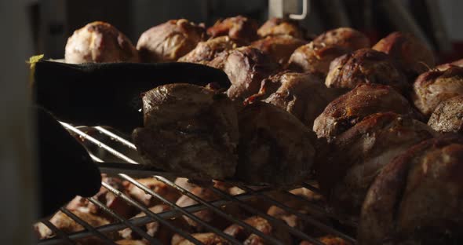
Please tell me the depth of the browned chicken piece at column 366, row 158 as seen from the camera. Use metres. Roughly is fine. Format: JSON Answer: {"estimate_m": 0.91}
